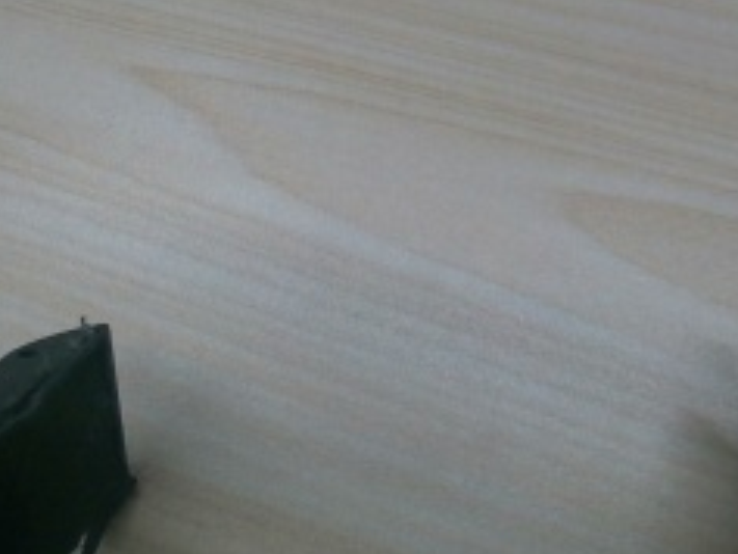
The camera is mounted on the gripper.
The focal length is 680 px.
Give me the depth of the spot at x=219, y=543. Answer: 0.09 m
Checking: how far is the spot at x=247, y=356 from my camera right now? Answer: 0.11 m
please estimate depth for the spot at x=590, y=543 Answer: 0.09 m
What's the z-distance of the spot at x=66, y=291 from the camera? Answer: 0.11 m
